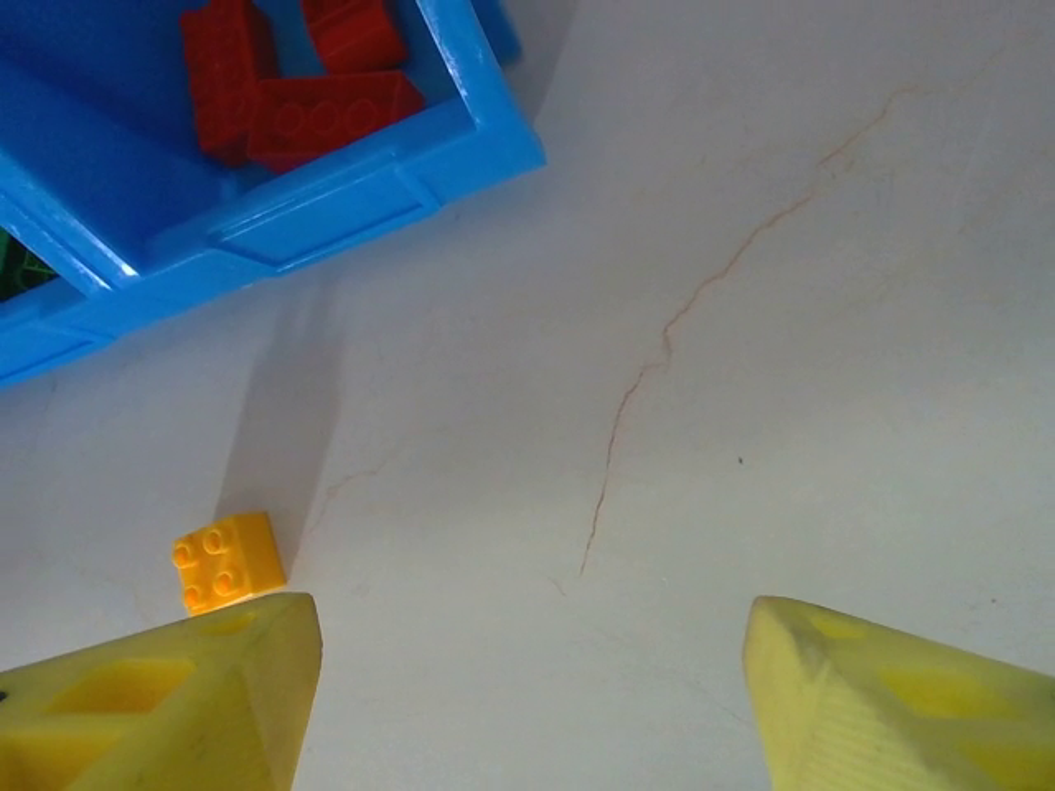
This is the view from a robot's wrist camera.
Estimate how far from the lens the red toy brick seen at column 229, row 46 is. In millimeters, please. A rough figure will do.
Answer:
263 mm
